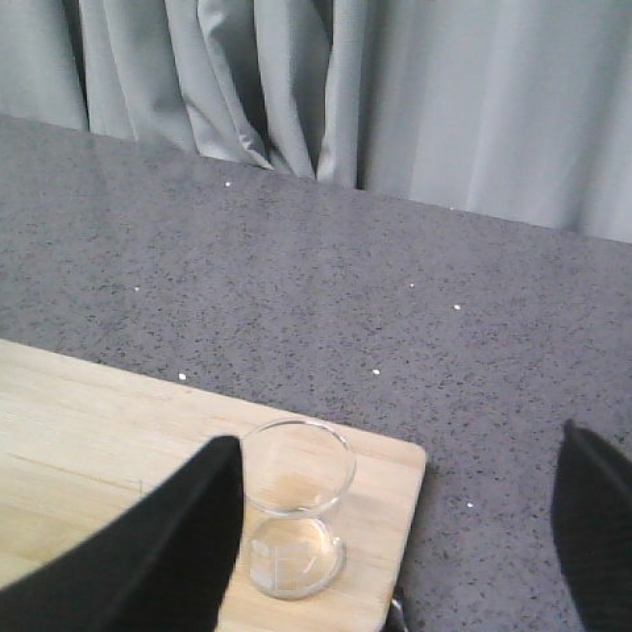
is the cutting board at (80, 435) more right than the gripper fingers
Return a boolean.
False
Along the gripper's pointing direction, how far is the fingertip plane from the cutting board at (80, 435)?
19.0 centimetres
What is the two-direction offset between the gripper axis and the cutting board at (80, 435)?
Left by 16.5 centimetres and down by 10.9 centimetres
